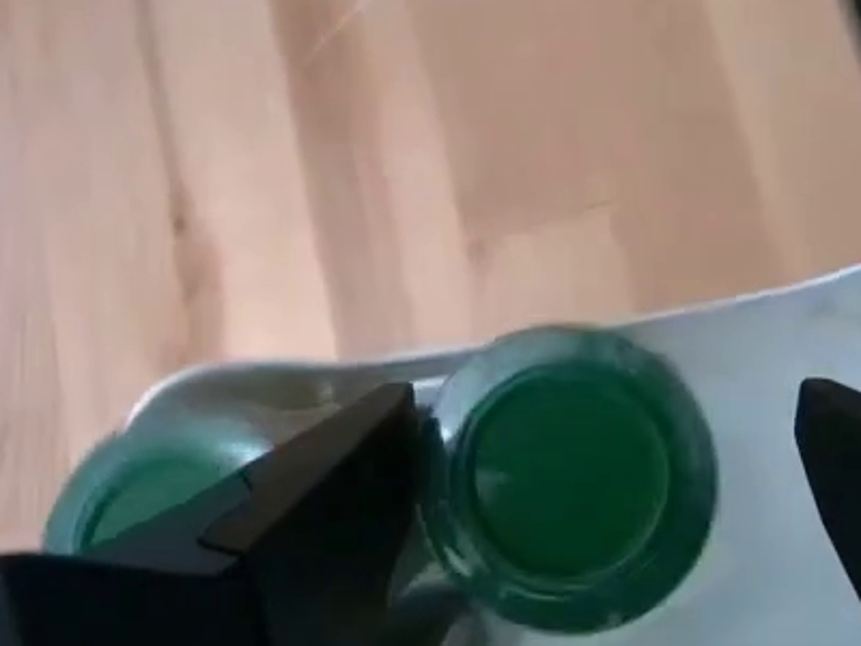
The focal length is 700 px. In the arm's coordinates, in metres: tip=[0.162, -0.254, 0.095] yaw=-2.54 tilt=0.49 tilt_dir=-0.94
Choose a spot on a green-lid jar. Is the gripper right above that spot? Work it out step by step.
Green-lid jar: pixel (569, 472)
Spot straight below the gripper: (599, 417)
Offset right in the picture ≈ -0.005 m
Offset up in the picture ≈ -0.007 m
Picture right, in the arm's axes = (cos(yaw), sin(yaw)) = (cos(-2.54), sin(-2.54)) = (-0.824, -0.566)
Picture up, in the arm's axes = (-sin(yaw), cos(yaw)) = (0.566, -0.824)
Move = offset right × picture right + offset up × picture up = -0.005 × (-0.824, -0.566) + (-0.007) × (0.566, -0.824) = (0.000, 0.009) m
New position = tip + move = (0.162, -0.254) + (0.000, 0.009) = (0.162, -0.245) m
Length of the move = √(0.000² + 0.009²) = 0.009 m
Lined up (within 0.02 m)? 0.009 < 0.02, so yes
